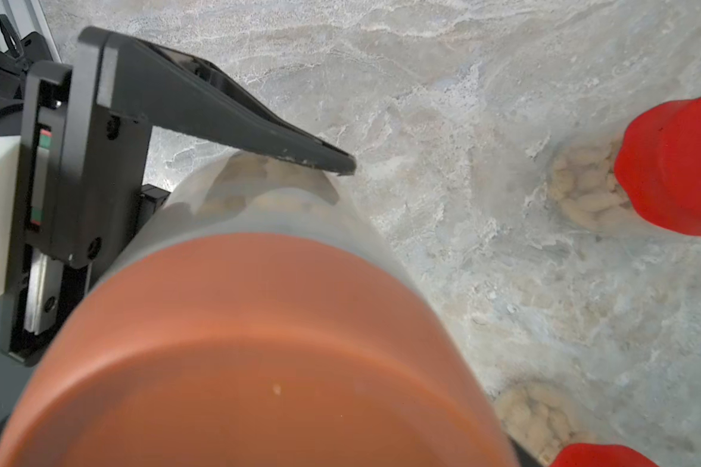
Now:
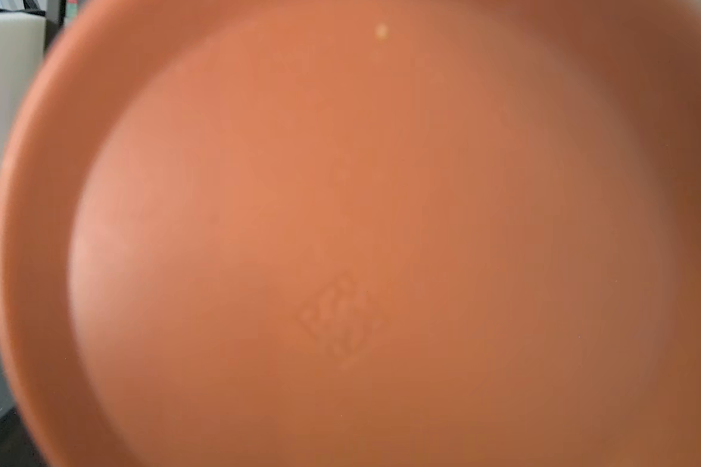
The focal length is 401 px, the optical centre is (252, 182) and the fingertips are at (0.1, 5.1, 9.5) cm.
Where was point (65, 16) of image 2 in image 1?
[39, 148]
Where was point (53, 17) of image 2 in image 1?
[28, 142]
